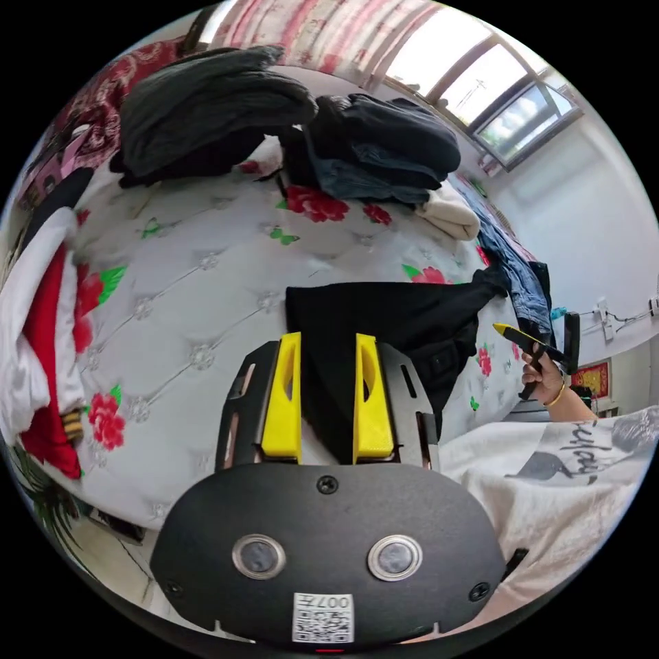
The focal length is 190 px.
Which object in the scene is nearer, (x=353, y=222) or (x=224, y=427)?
(x=224, y=427)

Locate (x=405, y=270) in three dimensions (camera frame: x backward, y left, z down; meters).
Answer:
(-0.332, -0.137, -0.120)

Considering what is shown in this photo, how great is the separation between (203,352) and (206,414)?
0.068 meters

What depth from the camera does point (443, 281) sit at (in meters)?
0.370

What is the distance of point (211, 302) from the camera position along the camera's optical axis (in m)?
0.201

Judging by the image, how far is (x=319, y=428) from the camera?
0.208 meters

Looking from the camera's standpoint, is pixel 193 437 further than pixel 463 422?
No

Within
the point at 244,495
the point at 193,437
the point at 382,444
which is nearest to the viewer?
the point at 244,495

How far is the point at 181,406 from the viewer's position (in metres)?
0.160

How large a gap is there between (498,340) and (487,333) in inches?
2.90

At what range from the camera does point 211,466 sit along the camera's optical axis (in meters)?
0.151

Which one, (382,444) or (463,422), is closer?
(382,444)

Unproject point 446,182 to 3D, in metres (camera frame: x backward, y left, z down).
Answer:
(-0.469, -0.397, -0.521)

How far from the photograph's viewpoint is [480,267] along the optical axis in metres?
0.497

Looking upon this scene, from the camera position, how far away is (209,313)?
0.197 m

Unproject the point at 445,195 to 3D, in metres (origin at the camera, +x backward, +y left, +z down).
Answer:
(-0.398, -0.318, -0.388)

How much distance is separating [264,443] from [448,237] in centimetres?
63.1

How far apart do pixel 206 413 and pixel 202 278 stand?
0.522 ft

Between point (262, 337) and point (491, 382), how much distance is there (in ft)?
1.599

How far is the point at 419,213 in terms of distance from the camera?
1.342 feet

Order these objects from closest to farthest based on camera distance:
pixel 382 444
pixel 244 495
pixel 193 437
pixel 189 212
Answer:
pixel 244 495, pixel 382 444, pixel 193 437, pixel 189 212

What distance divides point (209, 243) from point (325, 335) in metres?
0.205

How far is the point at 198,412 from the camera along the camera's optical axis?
16.5cm
